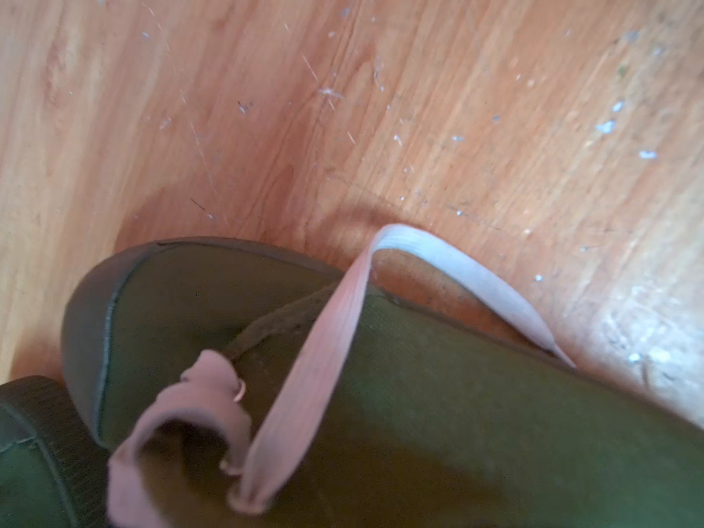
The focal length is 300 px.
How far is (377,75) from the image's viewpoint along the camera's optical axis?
11.8 centimetres

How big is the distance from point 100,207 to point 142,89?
6.8 cm

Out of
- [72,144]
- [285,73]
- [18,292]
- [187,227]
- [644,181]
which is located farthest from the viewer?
[18,292]

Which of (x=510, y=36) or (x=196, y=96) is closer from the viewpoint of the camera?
(x=510, y=36)

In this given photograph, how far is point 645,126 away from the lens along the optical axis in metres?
0.10

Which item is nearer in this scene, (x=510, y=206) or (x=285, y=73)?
(x=510, y=206)

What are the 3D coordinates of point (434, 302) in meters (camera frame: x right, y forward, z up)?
(0.032, 0.117, -0.014)

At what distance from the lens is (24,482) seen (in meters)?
0.14

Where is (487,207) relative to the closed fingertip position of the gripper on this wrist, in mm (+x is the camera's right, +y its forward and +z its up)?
(53, 13, 67)

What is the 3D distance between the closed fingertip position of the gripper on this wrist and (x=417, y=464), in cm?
3.3

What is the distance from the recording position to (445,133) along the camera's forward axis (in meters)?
0.11

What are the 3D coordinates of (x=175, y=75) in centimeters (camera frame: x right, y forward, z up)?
(-9.1, 14.7, 9.1)

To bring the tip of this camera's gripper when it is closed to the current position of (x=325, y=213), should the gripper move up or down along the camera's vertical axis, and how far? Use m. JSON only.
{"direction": "up", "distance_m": 0.069}

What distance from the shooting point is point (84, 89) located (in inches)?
6.56

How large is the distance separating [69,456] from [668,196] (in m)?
0.28

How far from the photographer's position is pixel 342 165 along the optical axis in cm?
12.4

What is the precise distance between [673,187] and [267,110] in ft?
0.49

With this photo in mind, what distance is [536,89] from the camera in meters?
0.10

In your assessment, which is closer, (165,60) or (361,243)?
(361,243)

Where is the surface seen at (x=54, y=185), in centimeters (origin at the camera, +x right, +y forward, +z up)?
(-18.8, 17.9, 4.6)

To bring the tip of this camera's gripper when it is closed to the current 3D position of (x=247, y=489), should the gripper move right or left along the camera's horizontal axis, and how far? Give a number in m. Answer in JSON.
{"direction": "left", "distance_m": 0.017}

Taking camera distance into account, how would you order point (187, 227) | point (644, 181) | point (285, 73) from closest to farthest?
point (644, 181), point (285, 73), point (187, 227)

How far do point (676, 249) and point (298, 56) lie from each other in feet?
0.50

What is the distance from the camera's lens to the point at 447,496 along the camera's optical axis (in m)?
0.07

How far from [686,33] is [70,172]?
0.941 ft

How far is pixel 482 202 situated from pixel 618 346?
62mm

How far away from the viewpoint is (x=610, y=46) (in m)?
0.10
